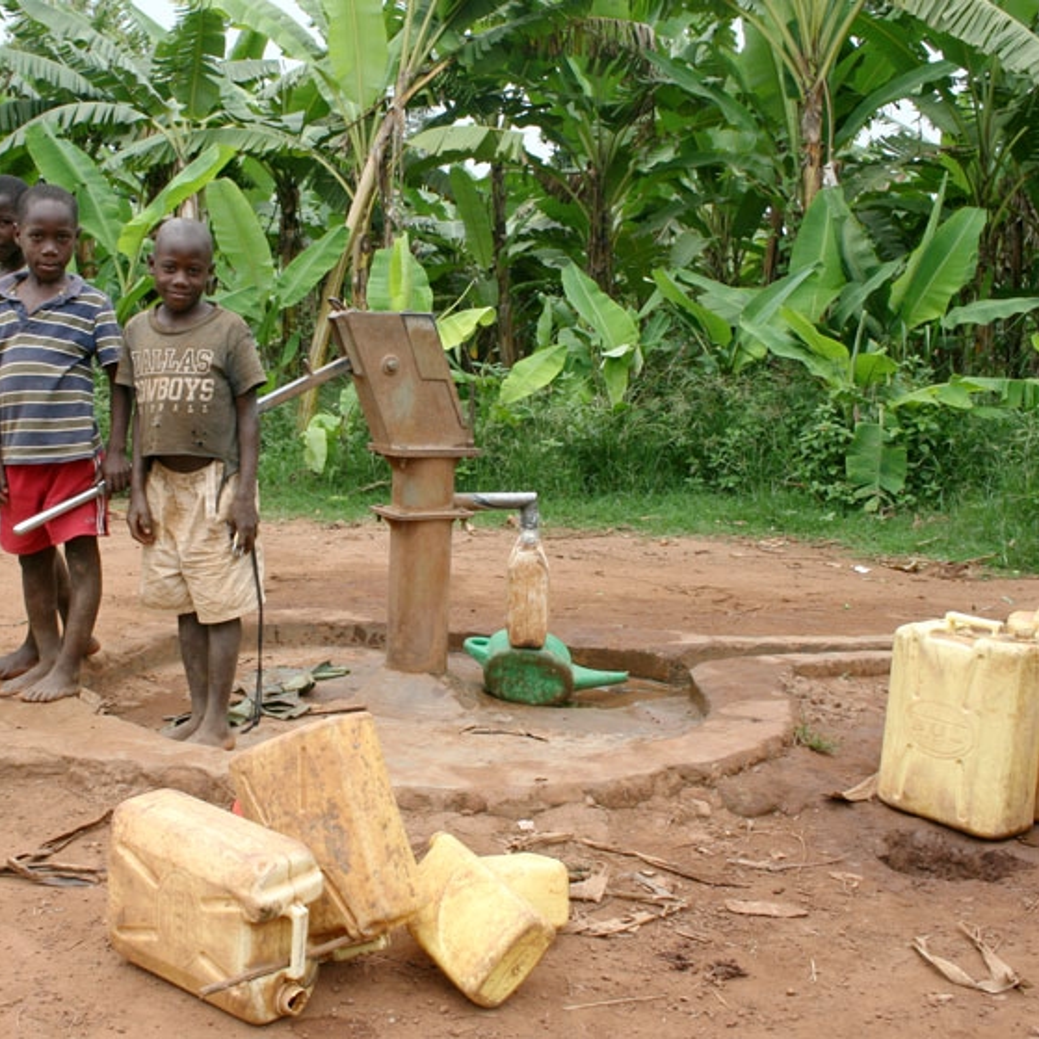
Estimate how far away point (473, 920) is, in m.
2.39
